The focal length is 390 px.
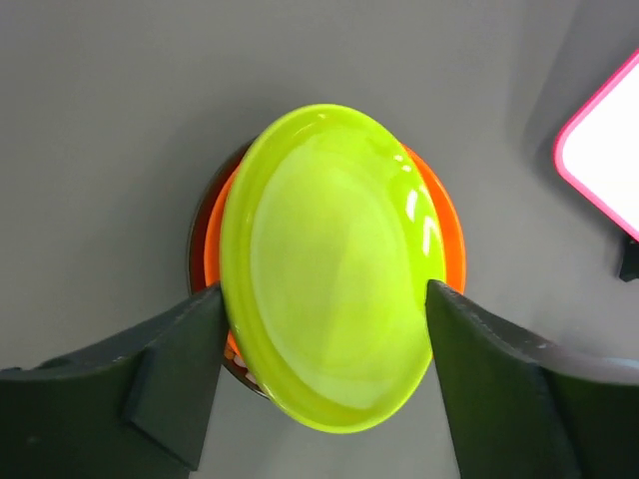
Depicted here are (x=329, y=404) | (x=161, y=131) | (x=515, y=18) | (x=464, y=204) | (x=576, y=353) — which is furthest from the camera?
(x=515, y=18)

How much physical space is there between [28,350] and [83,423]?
0.512 ft

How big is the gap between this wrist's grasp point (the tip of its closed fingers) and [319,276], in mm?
41

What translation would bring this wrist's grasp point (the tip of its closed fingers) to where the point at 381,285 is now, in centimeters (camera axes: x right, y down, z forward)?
(2.9, 0.5, 5.6)

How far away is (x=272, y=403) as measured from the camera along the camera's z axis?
21.3 cm

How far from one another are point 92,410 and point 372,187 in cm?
16.5

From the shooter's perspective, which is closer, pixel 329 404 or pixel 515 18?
pixel 329 404

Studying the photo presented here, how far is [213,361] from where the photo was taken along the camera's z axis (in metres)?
0.126

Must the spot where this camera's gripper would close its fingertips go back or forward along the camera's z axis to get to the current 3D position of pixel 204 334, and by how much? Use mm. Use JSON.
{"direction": "back", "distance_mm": 32}

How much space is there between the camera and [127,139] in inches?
7.97

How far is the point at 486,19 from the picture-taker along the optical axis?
295mm

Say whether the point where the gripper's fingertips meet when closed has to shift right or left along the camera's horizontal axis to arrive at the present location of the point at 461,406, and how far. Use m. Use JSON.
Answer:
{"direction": "right", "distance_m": 0.037}

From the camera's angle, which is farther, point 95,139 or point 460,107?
point 460,107

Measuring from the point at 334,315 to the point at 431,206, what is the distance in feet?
0.276

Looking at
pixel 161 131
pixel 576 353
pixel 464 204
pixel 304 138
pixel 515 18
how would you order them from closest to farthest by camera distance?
1. pixel 576 353
2. pixel 304 138
3. pixel 161 131
4. pixel 464 204
5. pixel 515 18

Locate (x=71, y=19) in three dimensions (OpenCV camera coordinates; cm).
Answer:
(-13.1, -11.5, 20.0)

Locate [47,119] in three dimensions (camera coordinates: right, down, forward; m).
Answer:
(-0.138, -0.060, 0.192)

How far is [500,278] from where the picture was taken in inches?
10.80

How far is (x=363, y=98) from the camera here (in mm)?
253

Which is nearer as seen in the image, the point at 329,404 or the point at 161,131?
the point at 329,404

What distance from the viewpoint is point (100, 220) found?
0.194 metres

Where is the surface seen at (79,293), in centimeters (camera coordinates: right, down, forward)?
(-12.0, 2.6, 18.8)

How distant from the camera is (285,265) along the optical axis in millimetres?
178

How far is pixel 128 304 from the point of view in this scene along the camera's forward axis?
19.5 cm

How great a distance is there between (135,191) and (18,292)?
71mm

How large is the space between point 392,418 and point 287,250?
0.430ft

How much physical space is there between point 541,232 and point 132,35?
0.299 meters
